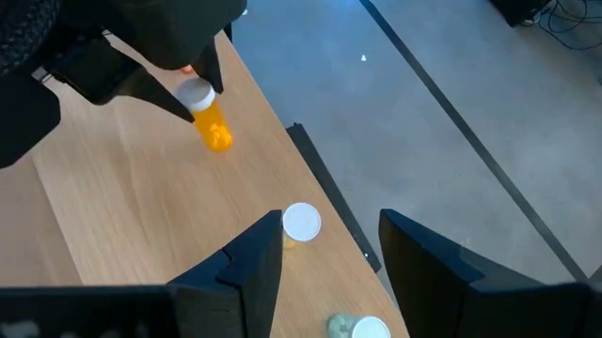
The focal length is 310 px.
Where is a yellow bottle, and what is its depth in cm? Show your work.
Pixel: (301, 223)
Edge pixels: (300, 202), (303, 242)
Apparent span = sqrt((303 - 300)^2 + (242 - 202)^2) = 40 px
Physical span ≈ 2.7 cm
Distance = focal length * physical span / apparent span = 310 * 2.7 / 40 = 20.9 cm
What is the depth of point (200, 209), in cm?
25.3
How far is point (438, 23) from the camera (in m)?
2.009
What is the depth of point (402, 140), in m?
1.579
